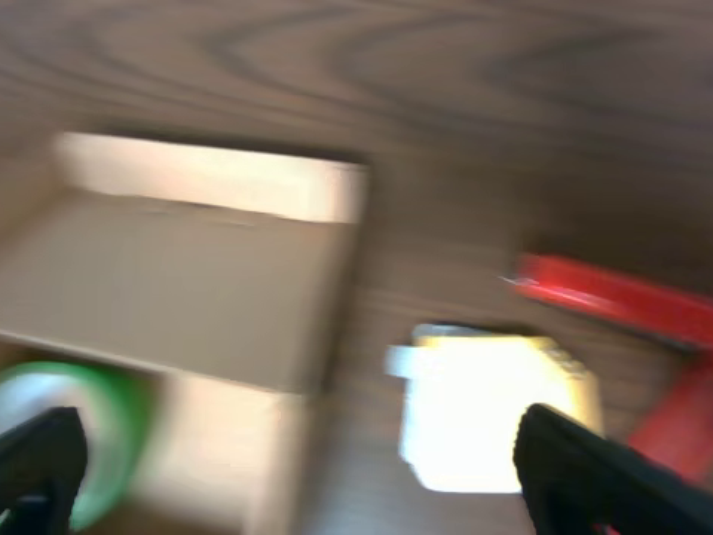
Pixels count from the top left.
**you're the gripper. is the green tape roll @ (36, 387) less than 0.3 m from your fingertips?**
Yes

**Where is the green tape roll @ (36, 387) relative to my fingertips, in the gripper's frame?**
0.152 m left, 0.108 m down, 0.150 m forward

